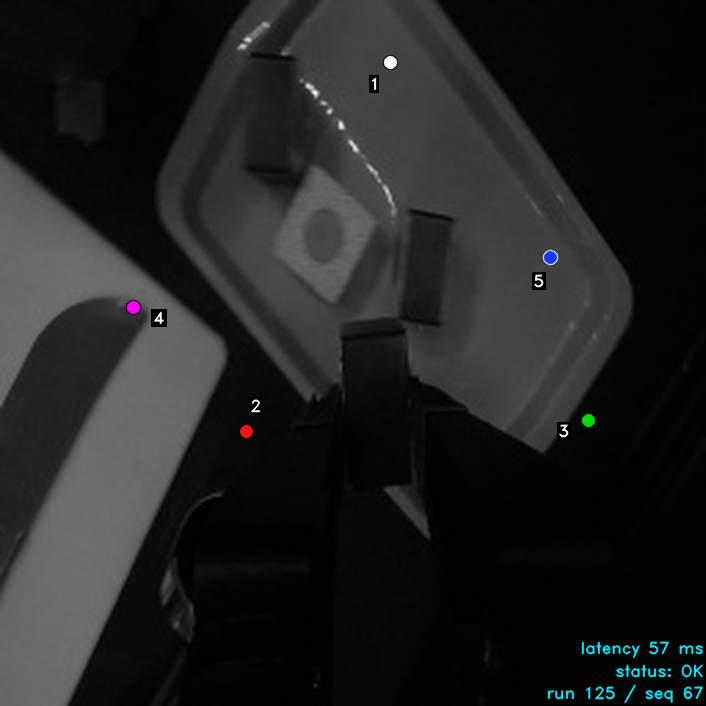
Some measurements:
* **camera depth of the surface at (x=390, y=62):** 21.6 centimetres
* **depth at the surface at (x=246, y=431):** 24.2 centimetres
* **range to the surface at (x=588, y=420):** 23.6 centimetres
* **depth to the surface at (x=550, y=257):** 22.5 centimetres
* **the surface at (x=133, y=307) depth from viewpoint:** 23.4 centimetres
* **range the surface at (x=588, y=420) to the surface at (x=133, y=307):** 25.4 centimetres
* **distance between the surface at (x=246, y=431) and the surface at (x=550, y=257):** 17.9 centimetres
